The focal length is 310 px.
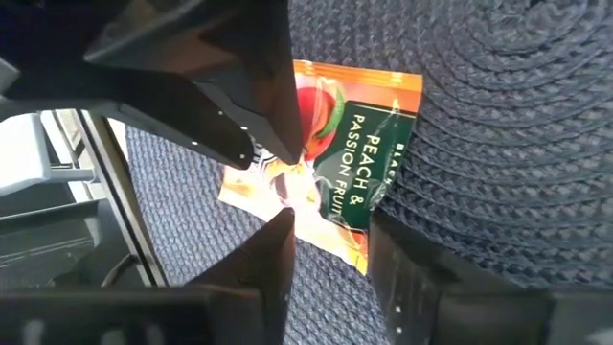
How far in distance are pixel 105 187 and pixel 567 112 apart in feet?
0.736

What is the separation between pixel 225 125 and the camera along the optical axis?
0.112 m

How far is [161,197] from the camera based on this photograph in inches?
6.59

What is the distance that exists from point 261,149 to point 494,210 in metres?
0.084

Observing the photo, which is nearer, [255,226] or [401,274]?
[401,274]

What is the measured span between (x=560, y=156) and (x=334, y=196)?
0.210ft

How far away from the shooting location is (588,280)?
0.247 feet

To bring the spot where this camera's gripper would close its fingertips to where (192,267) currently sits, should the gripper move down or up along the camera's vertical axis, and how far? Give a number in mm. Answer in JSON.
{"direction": "down", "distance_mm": 31}

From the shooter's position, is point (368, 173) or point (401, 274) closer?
point (401, 274)

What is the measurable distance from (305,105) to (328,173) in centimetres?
2.6

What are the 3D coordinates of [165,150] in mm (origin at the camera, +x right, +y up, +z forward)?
(-75, 11, 164)

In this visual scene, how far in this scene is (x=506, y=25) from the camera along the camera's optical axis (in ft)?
0.265

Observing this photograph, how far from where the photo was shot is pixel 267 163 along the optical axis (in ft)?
0.411

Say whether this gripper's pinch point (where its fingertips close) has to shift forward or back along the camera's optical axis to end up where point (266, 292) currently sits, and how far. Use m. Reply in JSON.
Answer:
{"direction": "back", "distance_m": 0.045}

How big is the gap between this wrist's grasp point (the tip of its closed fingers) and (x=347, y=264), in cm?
1.6

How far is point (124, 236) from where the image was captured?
7.35 inches

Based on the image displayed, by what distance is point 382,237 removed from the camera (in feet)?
0.295

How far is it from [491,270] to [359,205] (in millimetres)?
42

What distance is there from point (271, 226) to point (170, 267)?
111mm

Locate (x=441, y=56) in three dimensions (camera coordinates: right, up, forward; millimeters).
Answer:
(39, 33, 89)

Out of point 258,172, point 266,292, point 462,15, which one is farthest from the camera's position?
point 258,172

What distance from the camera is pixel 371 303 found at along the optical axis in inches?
4.23

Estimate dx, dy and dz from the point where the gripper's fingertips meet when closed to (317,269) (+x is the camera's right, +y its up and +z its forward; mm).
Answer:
(-6, -19, 8)

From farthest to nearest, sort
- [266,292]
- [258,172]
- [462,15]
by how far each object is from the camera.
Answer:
[258,172], [462,15], [266,292]

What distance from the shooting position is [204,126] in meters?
0.106

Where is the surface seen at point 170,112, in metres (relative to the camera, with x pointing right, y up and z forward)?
(-0.043, 0.018, 0.097)
